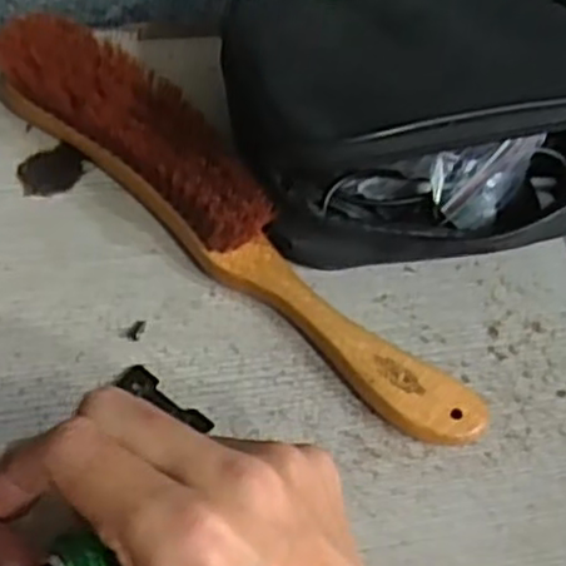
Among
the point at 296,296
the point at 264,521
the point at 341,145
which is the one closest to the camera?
the point at 264,521

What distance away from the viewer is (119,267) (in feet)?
1.228

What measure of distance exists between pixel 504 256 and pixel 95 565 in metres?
0.237

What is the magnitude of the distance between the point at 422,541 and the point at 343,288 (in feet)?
0.375

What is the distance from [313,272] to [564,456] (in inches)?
5.14

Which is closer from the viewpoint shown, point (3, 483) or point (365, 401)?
point (3, 483)

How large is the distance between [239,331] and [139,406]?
0.328ft

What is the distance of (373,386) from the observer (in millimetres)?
346

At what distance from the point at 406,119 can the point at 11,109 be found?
7.63 inches

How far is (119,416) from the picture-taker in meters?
0.266

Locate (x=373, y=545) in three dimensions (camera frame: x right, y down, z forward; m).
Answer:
(0.034, 0.098, 0.322)

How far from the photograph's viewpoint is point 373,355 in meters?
0.351

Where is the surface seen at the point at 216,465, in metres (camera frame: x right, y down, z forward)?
(-0.020, 0.054, 0.255)

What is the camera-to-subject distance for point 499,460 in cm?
34.8

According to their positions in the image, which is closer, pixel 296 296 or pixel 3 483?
pixel 3 483

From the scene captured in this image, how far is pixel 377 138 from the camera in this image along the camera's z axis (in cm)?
32.4

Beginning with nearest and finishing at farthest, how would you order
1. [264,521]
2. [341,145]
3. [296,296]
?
[264,521], [341,145], [296,296]

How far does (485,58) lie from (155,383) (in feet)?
0.607

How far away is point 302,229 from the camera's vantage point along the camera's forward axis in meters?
0.369

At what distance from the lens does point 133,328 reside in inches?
14.19

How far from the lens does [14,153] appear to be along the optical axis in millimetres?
400

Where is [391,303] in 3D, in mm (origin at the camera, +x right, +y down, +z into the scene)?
(47, 9, 381)

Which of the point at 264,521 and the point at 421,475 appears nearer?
the point at 264,521
